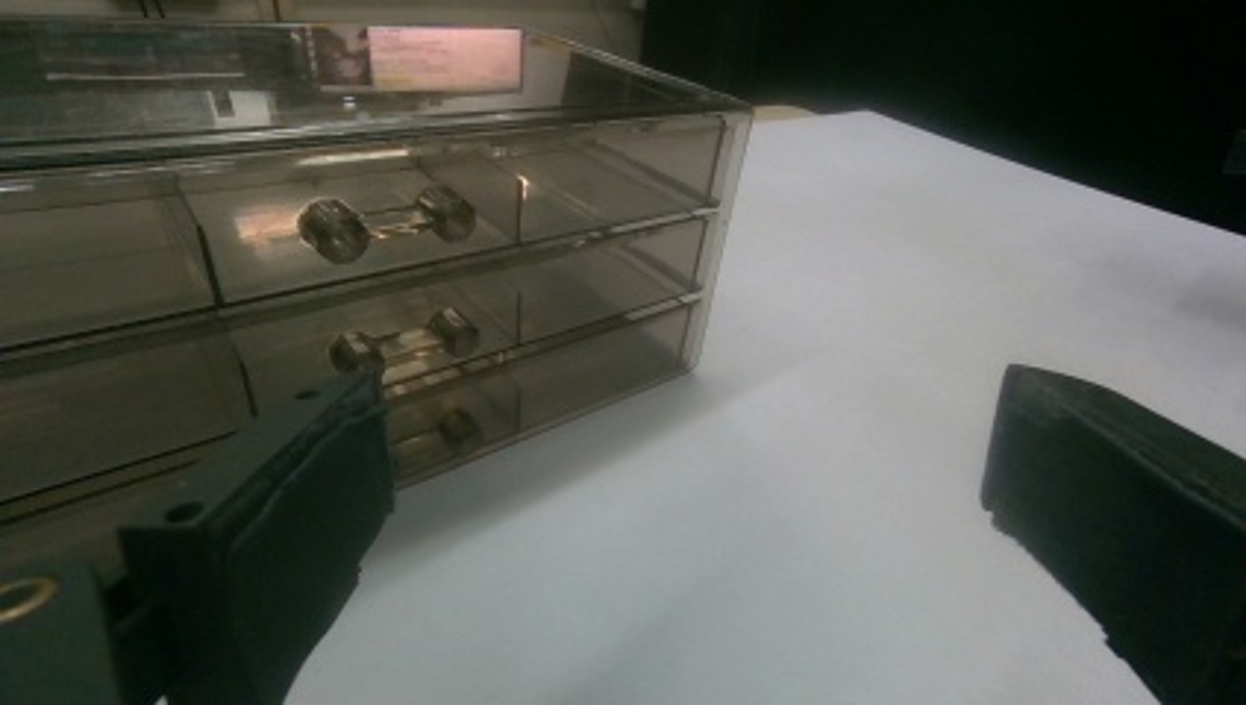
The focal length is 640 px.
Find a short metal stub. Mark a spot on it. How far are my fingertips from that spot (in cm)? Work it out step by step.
Where the fingertips would meet: pixel (678, 395), depth ≈ 11.4 cm
Short metal stub: pixel (336, 230), depth ≈ 12.8 cm
Forward = object depth − fingertip depth = 12.8 − 11.4 = 1.4 cm
Right of the fingertips ≈ -6.7 cm
Down from the fingertips ≈ -3.2 cm
Straight-line distance = √(forward² + right² + down²) = √(1.4² + (-6.7)² + (-3.2)²) = 7.6 cm
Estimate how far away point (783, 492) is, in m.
0.21
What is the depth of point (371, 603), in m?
0.16
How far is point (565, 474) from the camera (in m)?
0.20
